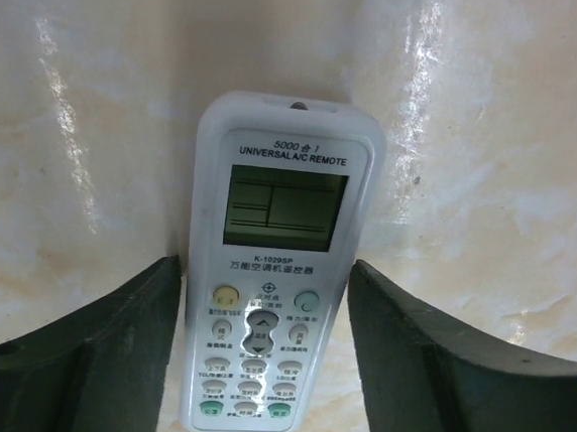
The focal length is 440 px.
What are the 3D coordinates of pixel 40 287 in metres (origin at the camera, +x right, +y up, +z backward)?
(-0.088, -0.025, -0.148)

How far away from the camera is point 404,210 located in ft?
0.489

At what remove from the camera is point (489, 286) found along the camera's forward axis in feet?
0.565

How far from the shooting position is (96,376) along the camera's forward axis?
3.01 inches

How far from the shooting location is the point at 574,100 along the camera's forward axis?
0.445 feet

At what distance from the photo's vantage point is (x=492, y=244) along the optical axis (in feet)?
0.529

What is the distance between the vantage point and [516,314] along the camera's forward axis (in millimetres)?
182

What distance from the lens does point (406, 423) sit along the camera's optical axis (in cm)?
9.0

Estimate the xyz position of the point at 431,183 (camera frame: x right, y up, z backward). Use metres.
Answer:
(0.046, 0.011, -0.145)

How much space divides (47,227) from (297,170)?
85mm

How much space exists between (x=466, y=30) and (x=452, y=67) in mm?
10

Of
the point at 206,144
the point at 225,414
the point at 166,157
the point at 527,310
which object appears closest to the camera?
the point at 206,144

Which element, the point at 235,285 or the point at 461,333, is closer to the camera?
the point at 461,333

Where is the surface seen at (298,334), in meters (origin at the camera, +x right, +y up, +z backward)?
(0.003, -0.038, -0.141)

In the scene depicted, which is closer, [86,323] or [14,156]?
[86,323]

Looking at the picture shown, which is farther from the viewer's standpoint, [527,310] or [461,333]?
[527,310]

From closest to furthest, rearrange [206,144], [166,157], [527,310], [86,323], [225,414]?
[86,323] < [206,144] < [166,157] < [225,414] < [527,310]

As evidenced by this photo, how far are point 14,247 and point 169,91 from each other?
0.249ft

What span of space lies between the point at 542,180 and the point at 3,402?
0.158m

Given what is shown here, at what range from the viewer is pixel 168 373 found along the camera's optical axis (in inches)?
6.98

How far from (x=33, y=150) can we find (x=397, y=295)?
11.0 cm

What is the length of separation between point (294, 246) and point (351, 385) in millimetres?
100

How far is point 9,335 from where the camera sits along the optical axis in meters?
0.158
